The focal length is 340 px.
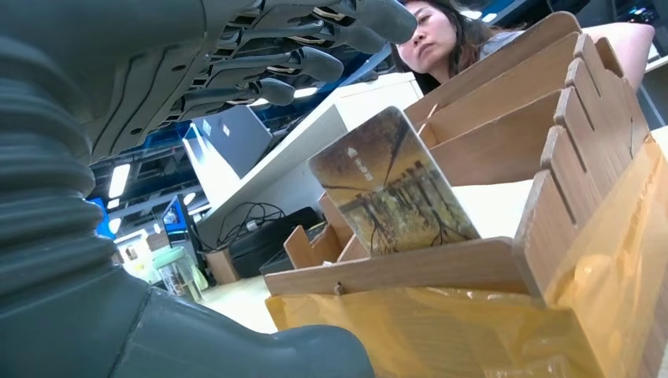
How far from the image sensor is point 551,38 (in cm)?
18.7

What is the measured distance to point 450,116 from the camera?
231 millimetres

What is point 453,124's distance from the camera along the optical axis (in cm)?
23.2

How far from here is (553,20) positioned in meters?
0.180

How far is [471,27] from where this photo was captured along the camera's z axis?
808 millimetres

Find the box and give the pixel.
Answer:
(504,118)

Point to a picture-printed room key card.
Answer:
(391, 187)
